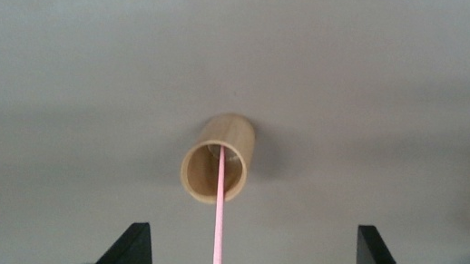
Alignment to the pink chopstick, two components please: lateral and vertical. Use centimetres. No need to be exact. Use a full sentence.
Relative to where the gripper currently aims, the pink chopstick lies 6 centimetres left and 13 centimetres down.
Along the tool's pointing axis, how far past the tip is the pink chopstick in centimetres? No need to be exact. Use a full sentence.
Looking down the gripper's axis, the fingertips are behind the pink chopstick by 20 centimetres.
